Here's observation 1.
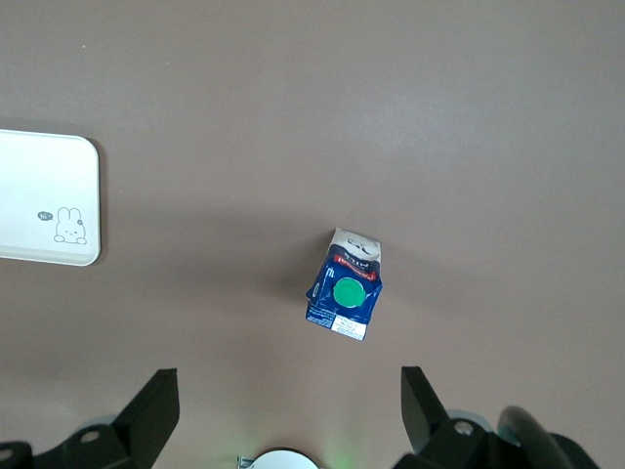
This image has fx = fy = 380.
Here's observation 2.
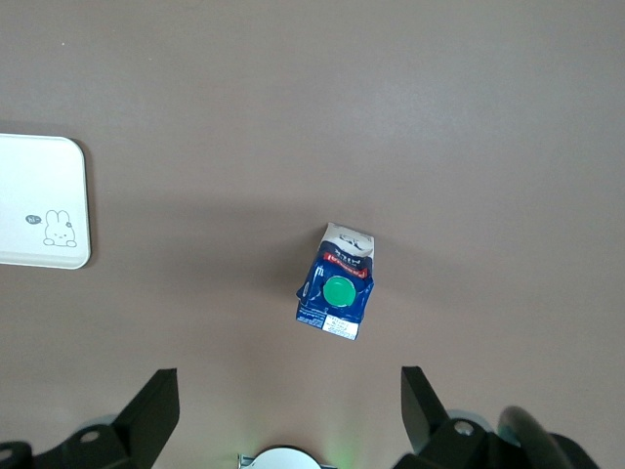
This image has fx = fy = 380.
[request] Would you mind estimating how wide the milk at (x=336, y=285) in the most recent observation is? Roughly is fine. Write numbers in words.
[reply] seven centimetres
